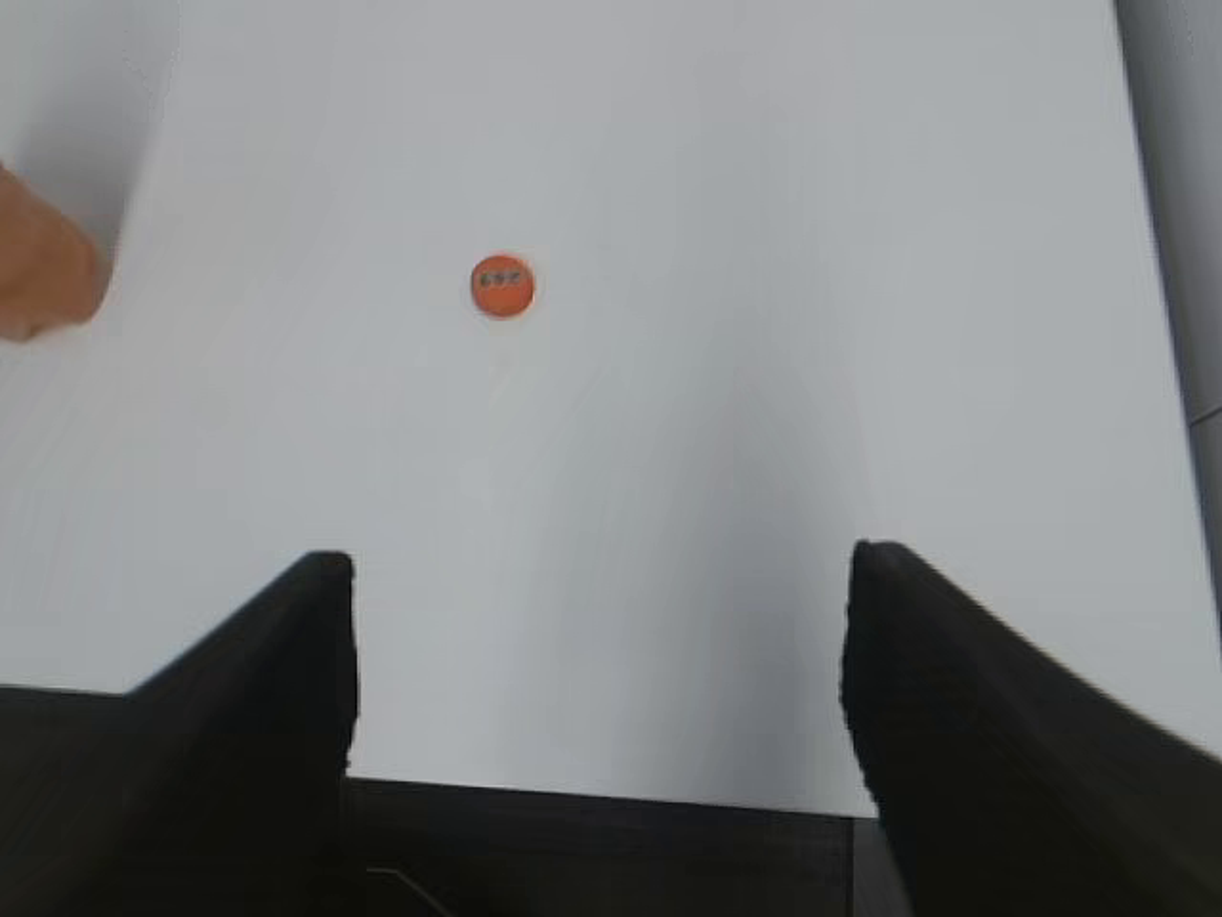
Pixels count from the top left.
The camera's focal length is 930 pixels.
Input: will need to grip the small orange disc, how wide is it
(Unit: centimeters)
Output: 3.1
